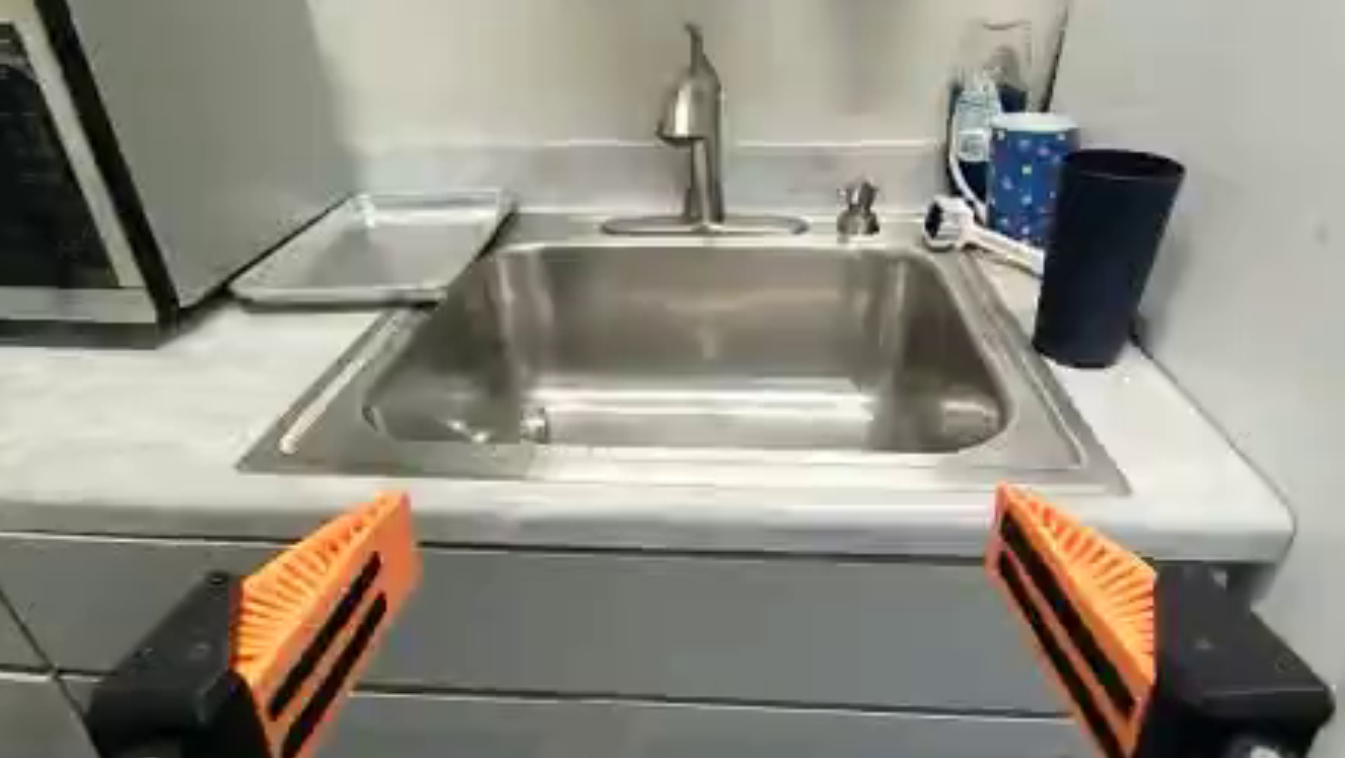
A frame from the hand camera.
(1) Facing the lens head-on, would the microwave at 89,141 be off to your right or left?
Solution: right
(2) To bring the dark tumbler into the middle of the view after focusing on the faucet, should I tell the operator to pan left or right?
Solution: right
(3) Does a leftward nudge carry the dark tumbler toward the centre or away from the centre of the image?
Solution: toward the centre
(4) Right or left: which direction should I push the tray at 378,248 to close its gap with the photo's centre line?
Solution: right
